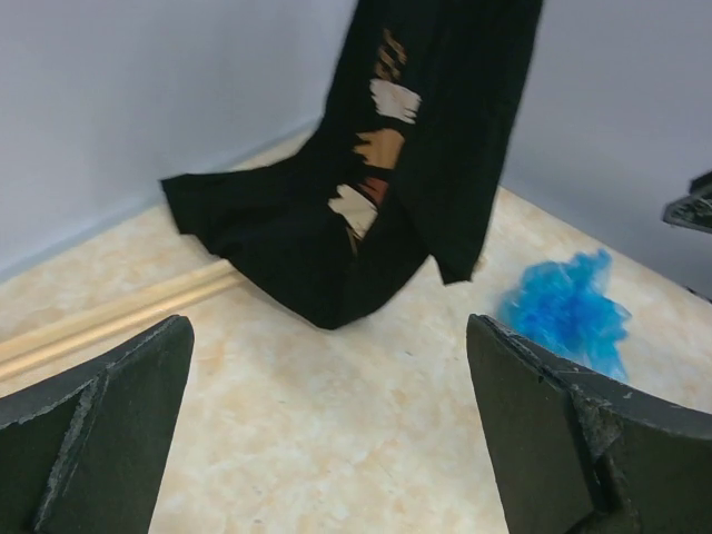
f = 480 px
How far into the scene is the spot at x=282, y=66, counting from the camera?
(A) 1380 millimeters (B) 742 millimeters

B

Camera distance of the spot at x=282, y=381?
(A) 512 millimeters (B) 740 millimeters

A

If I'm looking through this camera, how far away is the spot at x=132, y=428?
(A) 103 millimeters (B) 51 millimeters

A

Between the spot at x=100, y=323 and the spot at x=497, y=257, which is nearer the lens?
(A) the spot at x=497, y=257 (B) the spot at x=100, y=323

B

